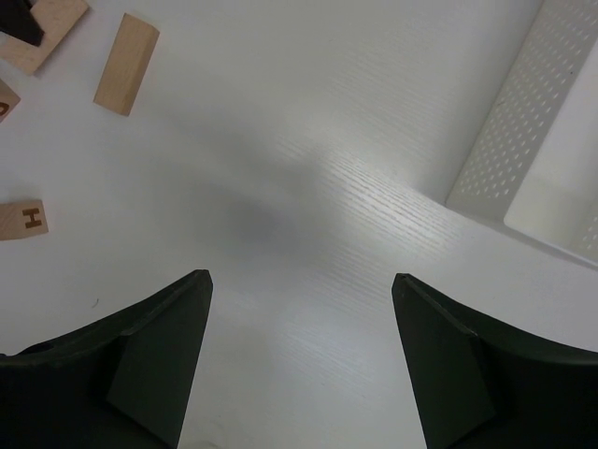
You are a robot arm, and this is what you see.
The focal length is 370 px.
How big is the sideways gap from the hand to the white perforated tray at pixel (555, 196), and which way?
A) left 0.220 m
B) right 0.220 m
B
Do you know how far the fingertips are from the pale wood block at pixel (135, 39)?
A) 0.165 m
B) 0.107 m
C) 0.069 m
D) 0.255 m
D
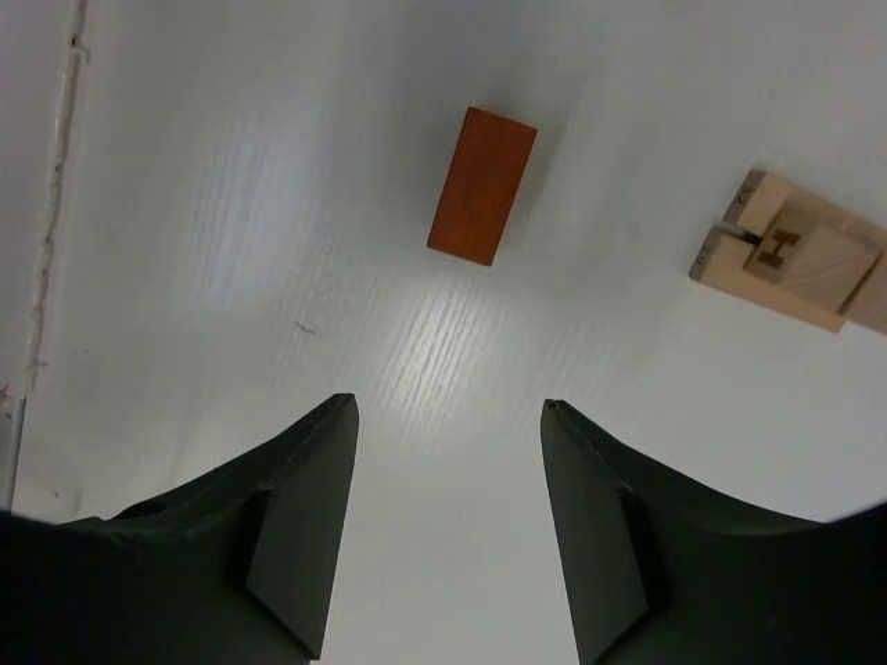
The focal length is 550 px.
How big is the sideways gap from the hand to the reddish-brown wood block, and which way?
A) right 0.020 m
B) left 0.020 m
A
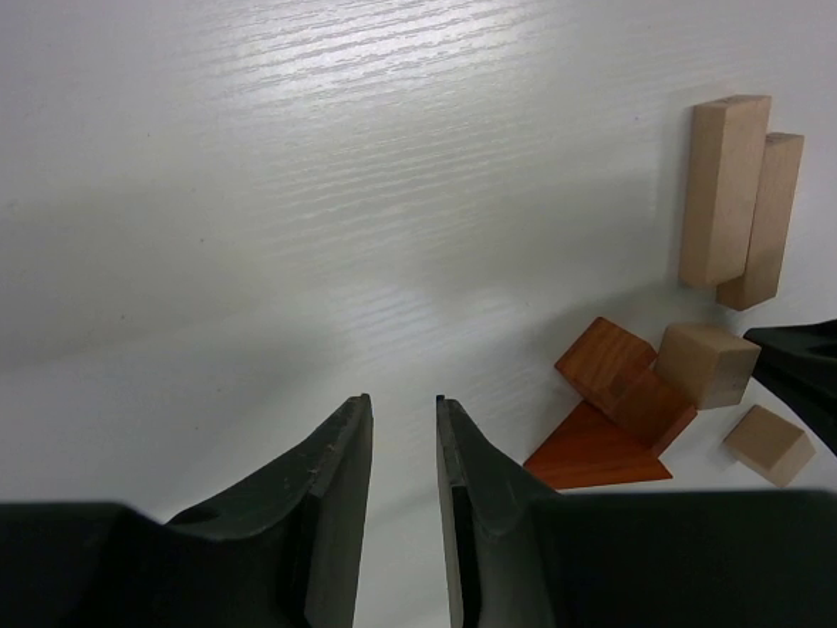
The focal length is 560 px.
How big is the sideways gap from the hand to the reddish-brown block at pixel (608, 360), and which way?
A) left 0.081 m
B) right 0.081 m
B
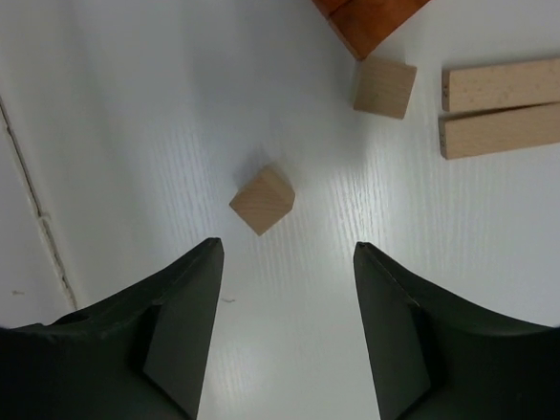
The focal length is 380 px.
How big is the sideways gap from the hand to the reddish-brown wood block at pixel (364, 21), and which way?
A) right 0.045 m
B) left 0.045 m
A
